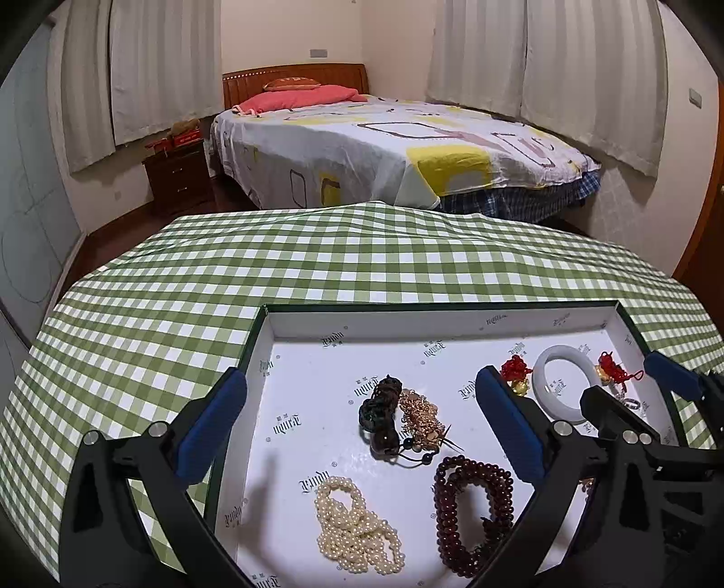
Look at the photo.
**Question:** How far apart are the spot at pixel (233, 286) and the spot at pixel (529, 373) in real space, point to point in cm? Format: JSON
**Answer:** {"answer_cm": 27.9}

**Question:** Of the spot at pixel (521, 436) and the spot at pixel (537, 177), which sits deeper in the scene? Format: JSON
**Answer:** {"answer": "spot at pixel (537, 177)"}

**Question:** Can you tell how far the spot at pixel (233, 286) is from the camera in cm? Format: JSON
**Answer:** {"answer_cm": 26.2}

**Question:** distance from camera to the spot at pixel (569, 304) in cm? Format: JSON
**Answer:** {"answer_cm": 19.3}

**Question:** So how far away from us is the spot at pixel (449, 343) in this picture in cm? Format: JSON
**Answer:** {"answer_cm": 20.5}

